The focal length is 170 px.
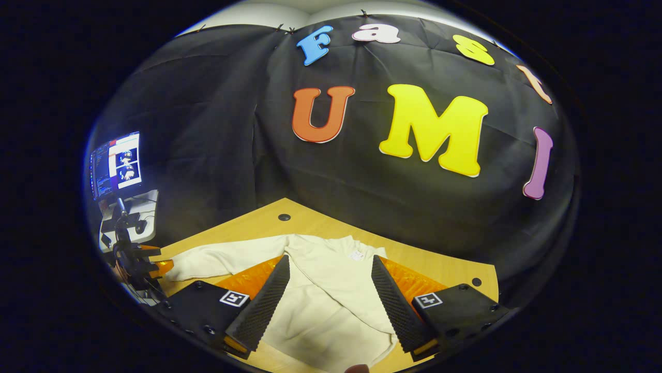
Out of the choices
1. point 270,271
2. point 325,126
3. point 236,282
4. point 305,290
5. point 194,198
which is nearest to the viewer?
point 236,282

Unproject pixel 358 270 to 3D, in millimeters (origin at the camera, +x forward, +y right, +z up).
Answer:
(420, 77, -257)

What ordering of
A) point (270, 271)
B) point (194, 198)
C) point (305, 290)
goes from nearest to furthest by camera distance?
point (270, 271) → point (305, 290) → point (194, 198)

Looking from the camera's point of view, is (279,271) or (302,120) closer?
(279,271)

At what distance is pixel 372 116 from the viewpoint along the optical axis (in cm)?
54.5

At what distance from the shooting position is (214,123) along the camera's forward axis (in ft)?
2.274

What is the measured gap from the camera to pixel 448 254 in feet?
1.684

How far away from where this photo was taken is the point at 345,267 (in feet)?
1.395

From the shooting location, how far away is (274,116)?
775mm

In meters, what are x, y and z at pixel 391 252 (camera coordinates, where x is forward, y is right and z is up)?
(0.536, 0.218, -0.252)

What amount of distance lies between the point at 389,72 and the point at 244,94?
2.595 ft

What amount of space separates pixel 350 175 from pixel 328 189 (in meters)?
0.134

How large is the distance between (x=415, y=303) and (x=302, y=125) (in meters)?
0.799

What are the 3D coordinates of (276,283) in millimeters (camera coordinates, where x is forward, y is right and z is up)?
(104, -43, -81)

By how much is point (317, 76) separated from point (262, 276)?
0.853 meters

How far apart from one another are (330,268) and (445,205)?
1.483ft

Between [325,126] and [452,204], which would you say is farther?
[325,126]

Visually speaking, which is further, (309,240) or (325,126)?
(325,126)

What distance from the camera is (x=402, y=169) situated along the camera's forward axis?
543 mm

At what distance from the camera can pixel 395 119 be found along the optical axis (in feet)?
1.657

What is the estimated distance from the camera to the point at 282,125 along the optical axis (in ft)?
2.526

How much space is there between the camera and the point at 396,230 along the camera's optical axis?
0.614 metres

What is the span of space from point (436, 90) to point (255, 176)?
1.067 metres
